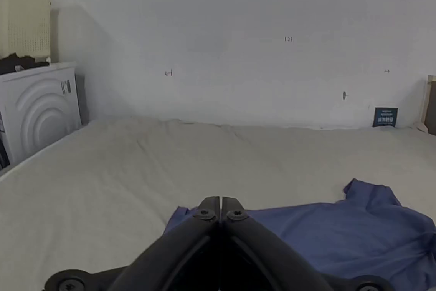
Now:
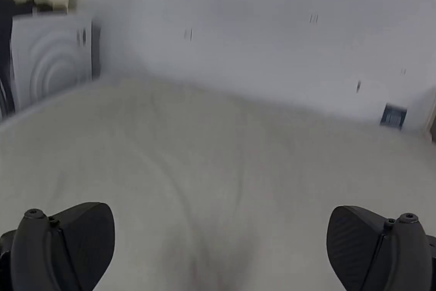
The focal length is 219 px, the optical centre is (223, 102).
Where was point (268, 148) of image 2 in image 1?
[257, 173]
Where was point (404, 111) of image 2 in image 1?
[395, 110]
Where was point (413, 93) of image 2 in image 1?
[401, 90]
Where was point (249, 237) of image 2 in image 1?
hidden
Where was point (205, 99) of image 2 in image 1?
[191, 134]
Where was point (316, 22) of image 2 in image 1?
[289, 40]
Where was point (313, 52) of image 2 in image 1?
[292, 69]
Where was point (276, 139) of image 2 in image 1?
[264, 163]
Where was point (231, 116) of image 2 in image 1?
[218, 147]
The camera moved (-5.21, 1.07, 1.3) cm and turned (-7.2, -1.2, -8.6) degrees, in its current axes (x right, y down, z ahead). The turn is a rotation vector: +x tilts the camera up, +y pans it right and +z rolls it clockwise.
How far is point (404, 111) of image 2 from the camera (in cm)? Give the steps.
Same point in image 1: (395, 110)
Lens distortion: too large to triangulate
Depth: about 104.4 cm
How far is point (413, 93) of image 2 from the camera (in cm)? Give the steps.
Same point in image 1: (401, 90)
Lens distortion: too large to triangulate
Depth: about 99.8 cm
